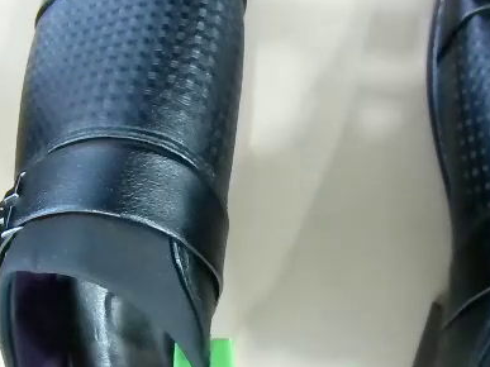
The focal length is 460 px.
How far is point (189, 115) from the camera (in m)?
0.137
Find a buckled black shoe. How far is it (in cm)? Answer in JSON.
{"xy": [110, 234], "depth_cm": 11.4}
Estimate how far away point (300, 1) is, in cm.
17.4
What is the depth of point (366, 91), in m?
0.181
